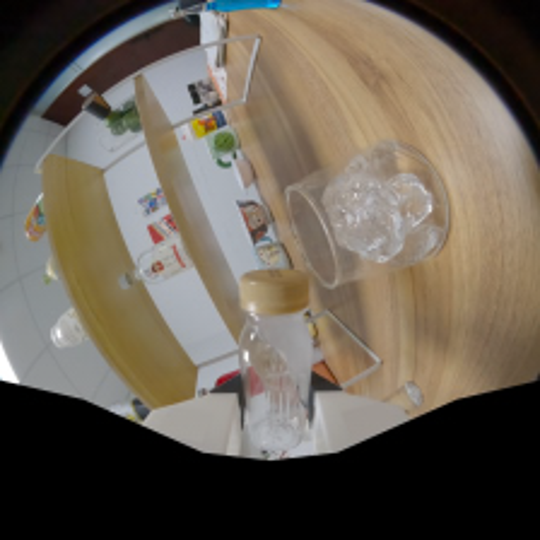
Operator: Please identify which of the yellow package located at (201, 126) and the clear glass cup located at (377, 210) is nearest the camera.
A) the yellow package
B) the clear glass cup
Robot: B) the clear glass cup
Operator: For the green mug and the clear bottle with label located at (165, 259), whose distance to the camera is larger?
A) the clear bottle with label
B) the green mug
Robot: B) the green mug
